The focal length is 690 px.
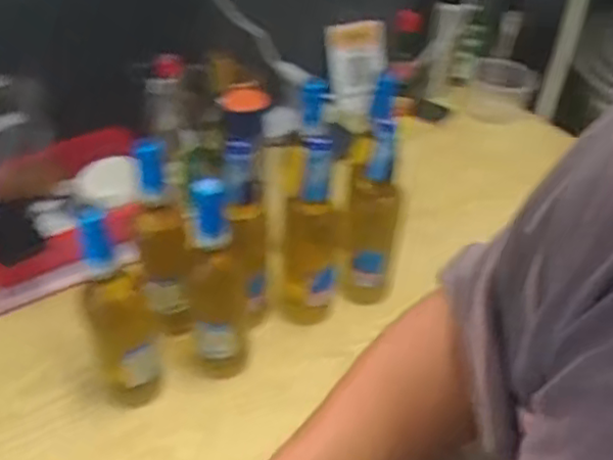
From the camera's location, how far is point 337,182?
1105 millimetres

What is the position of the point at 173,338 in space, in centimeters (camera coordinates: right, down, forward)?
(-16.7, 13.6, 85.3)

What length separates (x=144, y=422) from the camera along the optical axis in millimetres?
794

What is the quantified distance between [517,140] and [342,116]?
381mm

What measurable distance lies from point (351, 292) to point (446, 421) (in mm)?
509

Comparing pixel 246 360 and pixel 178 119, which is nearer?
pixel 246 360

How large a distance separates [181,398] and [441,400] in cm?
49.1

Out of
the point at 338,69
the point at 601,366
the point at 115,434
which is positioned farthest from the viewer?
the point at 338,69

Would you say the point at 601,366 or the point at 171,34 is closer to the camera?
the point at 601,366

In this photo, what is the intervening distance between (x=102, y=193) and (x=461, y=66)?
0.797m

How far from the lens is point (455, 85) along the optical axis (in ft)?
4.634

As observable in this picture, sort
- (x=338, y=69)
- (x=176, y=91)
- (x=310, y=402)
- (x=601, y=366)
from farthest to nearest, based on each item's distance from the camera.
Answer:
(x=338, y=69) > (x=176, y=91) > (x=310, y=402) > (x=601, y=366)

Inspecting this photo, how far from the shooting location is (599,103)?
144.2 centimetres

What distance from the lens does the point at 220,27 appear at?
3.385 ft

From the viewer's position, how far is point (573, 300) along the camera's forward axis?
252 mm

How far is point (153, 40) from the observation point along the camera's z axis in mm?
1053

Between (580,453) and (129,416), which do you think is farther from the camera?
(129,416)

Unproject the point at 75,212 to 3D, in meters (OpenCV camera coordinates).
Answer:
(-0.362, -0.028, 1.064)

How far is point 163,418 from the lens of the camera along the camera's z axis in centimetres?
80.1

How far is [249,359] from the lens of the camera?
0.869 meters

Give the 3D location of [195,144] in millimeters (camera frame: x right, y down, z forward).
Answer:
(-167, -128, 1026)

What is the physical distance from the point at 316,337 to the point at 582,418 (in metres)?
0.671

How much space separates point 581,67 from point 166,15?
86.1cm
